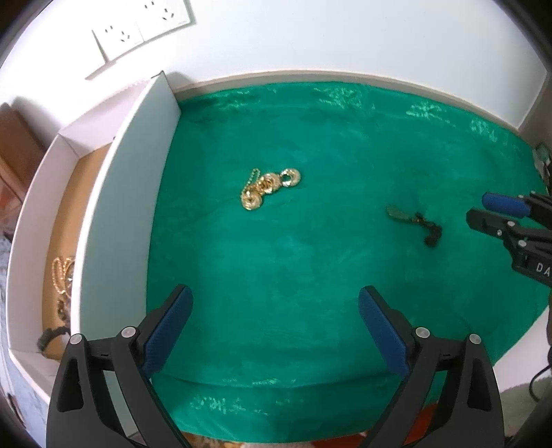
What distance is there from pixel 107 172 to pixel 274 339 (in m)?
0.23

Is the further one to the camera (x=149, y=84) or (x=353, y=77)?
(x=353, y=77)

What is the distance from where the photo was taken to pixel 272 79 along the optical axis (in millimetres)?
297

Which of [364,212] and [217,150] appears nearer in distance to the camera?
[364,212]

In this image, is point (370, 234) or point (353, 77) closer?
point (370, 234)

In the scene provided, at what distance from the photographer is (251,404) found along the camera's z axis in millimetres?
159

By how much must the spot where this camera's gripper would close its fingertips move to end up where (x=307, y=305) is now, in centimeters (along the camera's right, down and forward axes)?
(3.3, 4.0, 6.6)

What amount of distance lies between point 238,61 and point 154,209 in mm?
273

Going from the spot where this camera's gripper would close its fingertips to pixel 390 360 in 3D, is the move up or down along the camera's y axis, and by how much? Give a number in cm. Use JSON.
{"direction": "down", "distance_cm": 1.8}

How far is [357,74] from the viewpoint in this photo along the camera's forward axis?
0.28 m

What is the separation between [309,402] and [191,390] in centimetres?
12.2

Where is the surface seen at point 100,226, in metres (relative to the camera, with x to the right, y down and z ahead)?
(-0.159, -0.001, 0.147)

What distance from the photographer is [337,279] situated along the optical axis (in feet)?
0.67

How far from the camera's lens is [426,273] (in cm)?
19.6

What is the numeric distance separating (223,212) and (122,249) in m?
0.12

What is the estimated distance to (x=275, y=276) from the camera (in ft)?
0.69

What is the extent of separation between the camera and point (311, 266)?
211 millimetres

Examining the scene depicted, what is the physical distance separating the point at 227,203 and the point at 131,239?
0.396 ft

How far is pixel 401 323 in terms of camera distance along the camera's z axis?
2.77 inches

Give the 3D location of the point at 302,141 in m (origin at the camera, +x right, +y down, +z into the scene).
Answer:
(0.040, -0.122, 0.279)

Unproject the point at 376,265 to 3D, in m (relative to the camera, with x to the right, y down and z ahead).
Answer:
(0.109, 0.040, 0.206)

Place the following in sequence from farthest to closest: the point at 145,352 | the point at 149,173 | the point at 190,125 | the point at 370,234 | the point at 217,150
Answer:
the point at 190,125 > the point at 217,150 > the point at 149,173 > the point at 370,234 > the point at 145,352

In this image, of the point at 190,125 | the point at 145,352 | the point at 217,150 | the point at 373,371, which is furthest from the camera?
the point at 190,125

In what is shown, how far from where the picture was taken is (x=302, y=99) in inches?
12.11

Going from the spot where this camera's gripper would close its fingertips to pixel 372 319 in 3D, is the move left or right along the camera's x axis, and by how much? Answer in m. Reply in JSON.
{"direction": "right", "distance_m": 0.047}

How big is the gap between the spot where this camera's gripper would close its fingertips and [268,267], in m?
0.08

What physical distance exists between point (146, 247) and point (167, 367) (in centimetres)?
14.4
